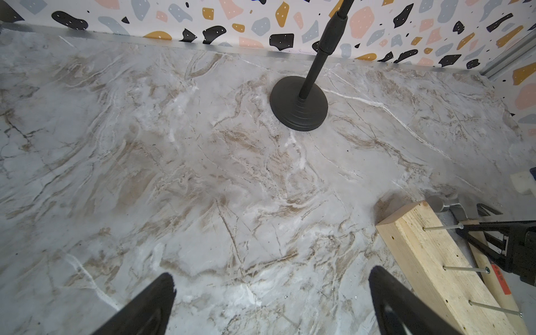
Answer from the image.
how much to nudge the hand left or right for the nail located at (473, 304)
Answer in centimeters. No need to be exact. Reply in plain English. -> The lateral shift required before the jaws line up with the nail located at (473, 304) is 28 centimeters to the right.
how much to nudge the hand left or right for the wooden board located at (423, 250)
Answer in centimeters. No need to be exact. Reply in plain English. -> The lateral shift required before the jaws line up with the wooden board located at (423, 250) is 22 centimeters to the right.
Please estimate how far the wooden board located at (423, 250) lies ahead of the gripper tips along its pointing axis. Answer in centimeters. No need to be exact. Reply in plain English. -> Along where the gripper points, the separation between its tips and the wooden board located at (423, 250) is 13 centimeters.
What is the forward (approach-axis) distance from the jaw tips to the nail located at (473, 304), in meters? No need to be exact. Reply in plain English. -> Ignoring sideways offset, the nail located at (473, 304) is ahead of the fingertips along the tool axis by 0.09 meters.
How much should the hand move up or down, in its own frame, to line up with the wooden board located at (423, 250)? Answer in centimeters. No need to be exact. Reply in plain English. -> In the gripper's frame, the vertical correction needed to align with the wooden board located at (423, 250) is 12 centimeters down.
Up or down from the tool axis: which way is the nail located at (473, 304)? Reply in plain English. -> In the tool frame, the vertical direction toward the nail located at (473, 304) is down.
